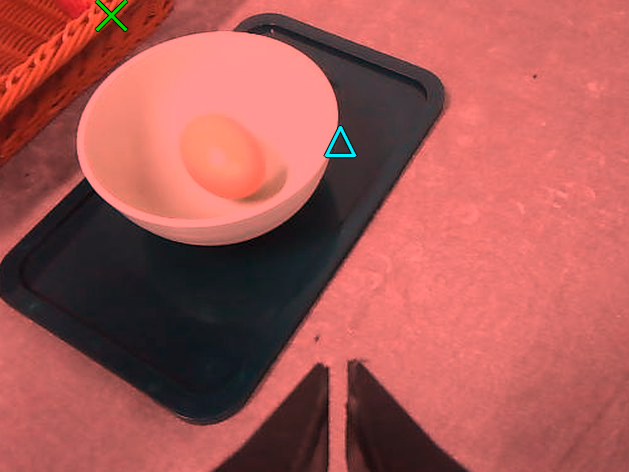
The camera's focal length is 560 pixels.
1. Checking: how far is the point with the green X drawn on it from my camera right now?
35.2cm
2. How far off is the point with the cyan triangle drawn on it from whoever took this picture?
36.2cm
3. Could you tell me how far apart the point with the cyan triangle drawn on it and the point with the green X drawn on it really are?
15.8cm
